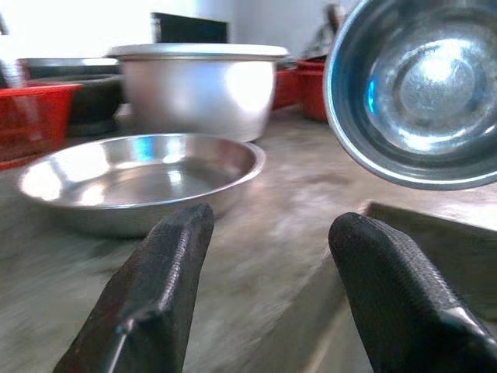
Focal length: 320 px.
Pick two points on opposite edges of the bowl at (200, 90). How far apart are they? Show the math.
Actual size ~ 19.8 cm
Edges: (125, 87), (272, 94)
Size in pixels = sqrt((272 - 125)**2 + (94 - 87)**2) = 147 px
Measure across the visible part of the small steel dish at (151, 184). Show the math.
Actual size ~ 15.0 cm
Edges: (26, 195), (255, 175)
Size in pixels = sqrt((255 - 26)**2 + (195 - 175)**2) = 230 px
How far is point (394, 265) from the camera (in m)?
0.067
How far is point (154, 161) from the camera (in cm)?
32.4
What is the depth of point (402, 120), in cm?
19.6
